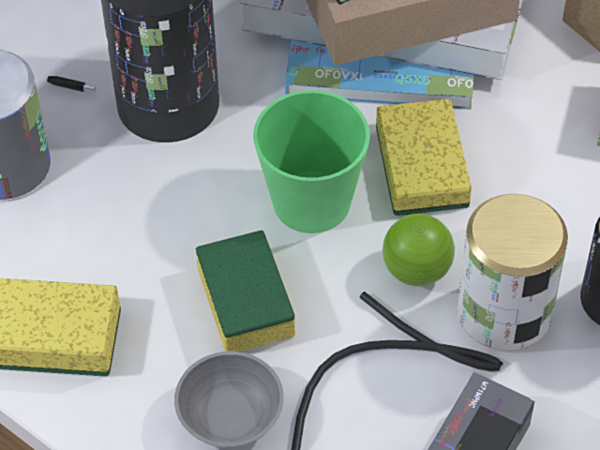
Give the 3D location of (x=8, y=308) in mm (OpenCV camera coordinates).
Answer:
(-222, 64, 1296)

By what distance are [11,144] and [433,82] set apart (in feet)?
1.19

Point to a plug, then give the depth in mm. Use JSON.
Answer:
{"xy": [70, 83], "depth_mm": 1460}

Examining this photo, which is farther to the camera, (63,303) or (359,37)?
(359,37)

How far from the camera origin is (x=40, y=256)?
136.4 centimetres

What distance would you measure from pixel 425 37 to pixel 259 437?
1.263 ft

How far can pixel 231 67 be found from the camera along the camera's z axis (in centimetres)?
148.0

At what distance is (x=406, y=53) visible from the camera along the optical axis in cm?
145.5

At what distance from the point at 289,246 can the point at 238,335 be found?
0.11 meters

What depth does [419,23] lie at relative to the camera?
4.606 ft

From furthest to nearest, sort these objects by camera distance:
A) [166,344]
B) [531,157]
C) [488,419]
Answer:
1. [531,157]
2. [166,344]
3. [488,419]

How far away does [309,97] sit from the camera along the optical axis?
4.431 feet

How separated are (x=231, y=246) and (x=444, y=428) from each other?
0.757 feet

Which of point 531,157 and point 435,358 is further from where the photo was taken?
point 531,157

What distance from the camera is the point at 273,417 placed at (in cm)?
125.3

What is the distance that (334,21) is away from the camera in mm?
1372

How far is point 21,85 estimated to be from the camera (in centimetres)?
132.5

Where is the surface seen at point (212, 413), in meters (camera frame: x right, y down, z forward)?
(-0.066, 0.141, 1.273)
